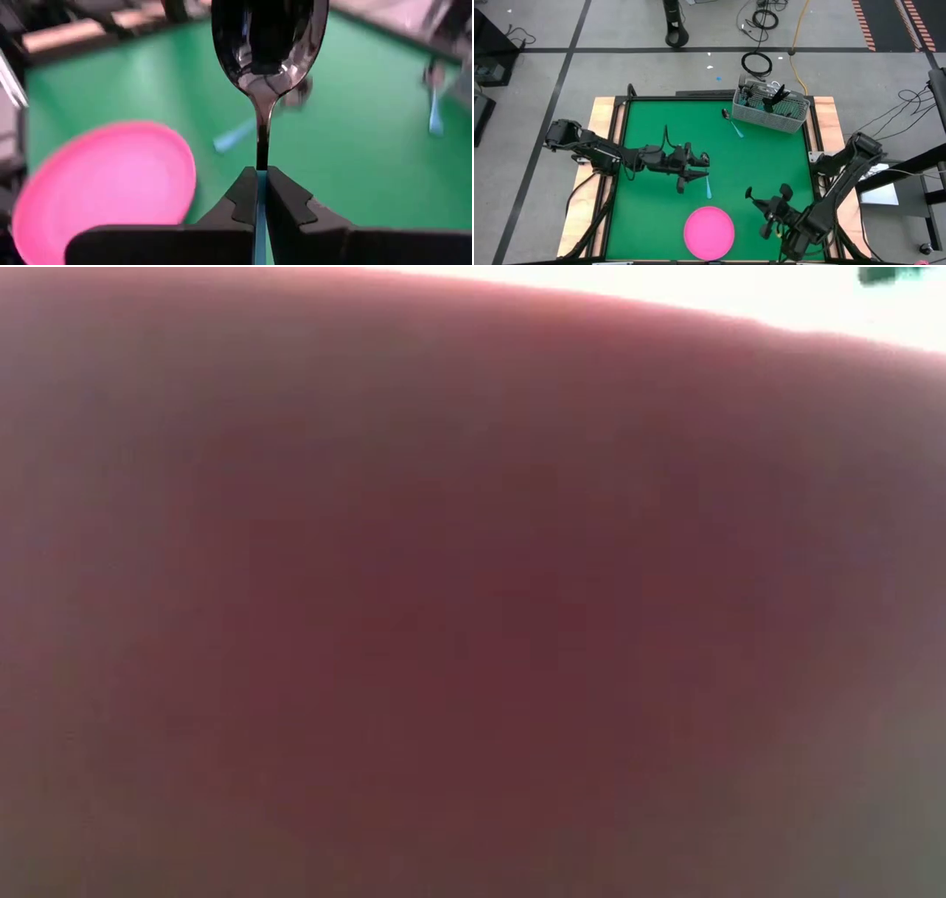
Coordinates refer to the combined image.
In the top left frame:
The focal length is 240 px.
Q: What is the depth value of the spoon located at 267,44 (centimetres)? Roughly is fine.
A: 10 centimetres
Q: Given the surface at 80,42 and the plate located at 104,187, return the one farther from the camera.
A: the surface at 80,42
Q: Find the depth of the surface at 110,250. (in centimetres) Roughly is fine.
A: 4 centimetres
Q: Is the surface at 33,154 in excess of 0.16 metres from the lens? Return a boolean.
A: true
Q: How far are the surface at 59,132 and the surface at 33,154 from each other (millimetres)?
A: 48 millimetres
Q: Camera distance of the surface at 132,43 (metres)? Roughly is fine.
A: 0.56 metres
